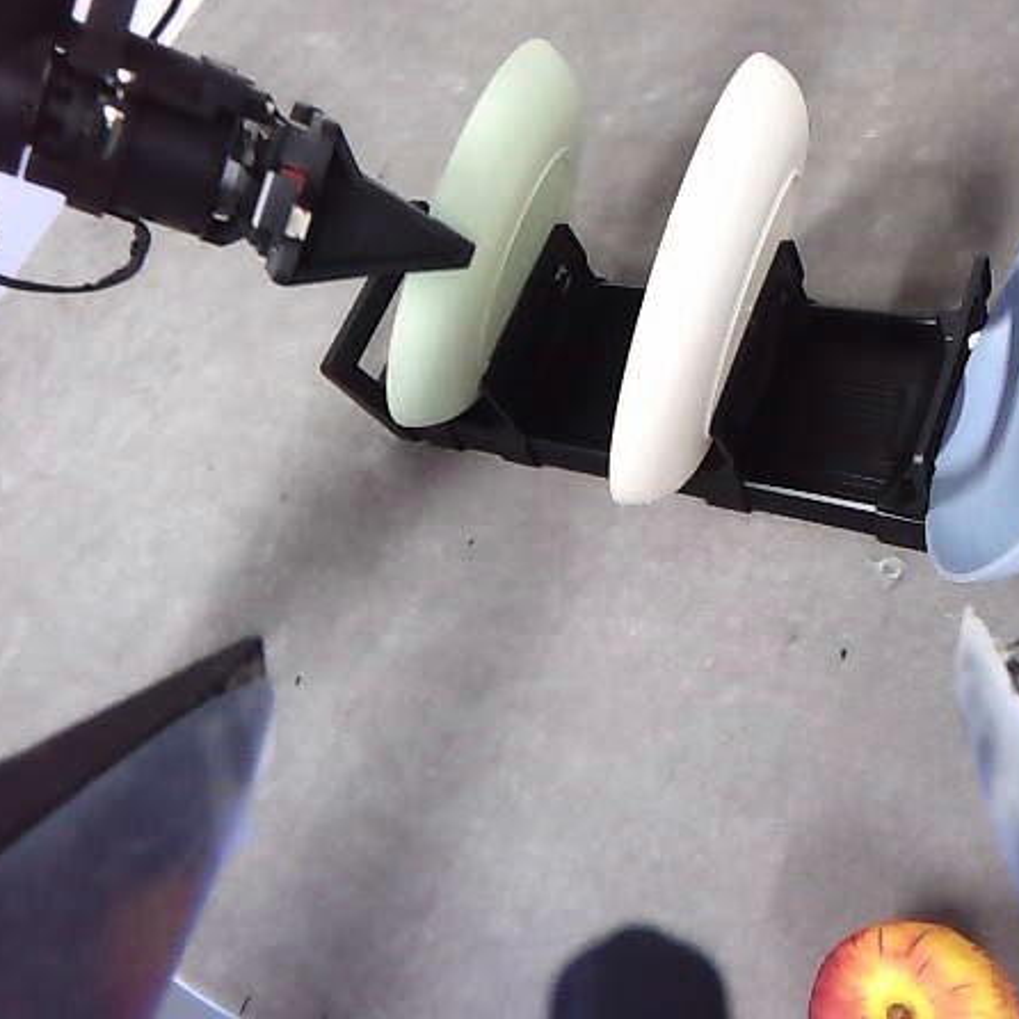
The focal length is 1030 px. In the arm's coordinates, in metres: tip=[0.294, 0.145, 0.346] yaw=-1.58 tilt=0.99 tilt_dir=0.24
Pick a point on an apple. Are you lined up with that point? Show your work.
Apple: pixel (915, 981)
Where the gripper would land, going straight down: (893, 957)
Error right in the image ≈ 0.005 m
Error up in the image ≈ -0.007 m
Image right, in the arm's axes = (cos(yaw), sin(yaw)) = (cos(-1.58), sin(-1.58)) = (-0.009, -1.000)
Image up, in the arm's axes = (-sin(yaw), cos(yaw)) = (1.000, -0.009)
Move = error right × image right + error up × image up = 0.005 × (-0.009, -1.000) + (-0.007) × (1.000, -0.009) = (-0.007, -0.005) m
Goal = tip + move = (0.294, 0.145) + (-0.007, -0.005) = (0.287, 0.140) m
Distance to move = √((-0.007)² + (-0.005)²) = 0.009 m
Lined up (within 0.02 m)? 0.009 < 0.02, so yes
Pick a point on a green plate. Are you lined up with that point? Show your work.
Green plate: pixel (487, 222)
Where the gripper would land, going straight down: (893, 957)
Error right in the image ≈ -0.122 m
Error up in the image ≈ 0.277 m
Image right, in the arm's axes = (cos(yaw), sin(yaw)) = (cos(-1.58), sin(-1.58)) = (-0.009, -1.000)
Image up, in the arm's axes = (-sin(yaw), cos(yaw)) = (1.000, -0.009)
Move = error right × image right + error up × image up = -0.122 × (-0.009, -1.000) + 0.277 × (1.000, -0.009) = (0.278, 0.120) m
Goal = tip + move = (0.294, 0.145) + (0.278, 0.120) = (0.572, 0.265) m
Distance to move = √(0.278² + 0.120²) = 0.303 m
Lined up (within 0.02 m)? 0.303 ≥ 0.02, so no
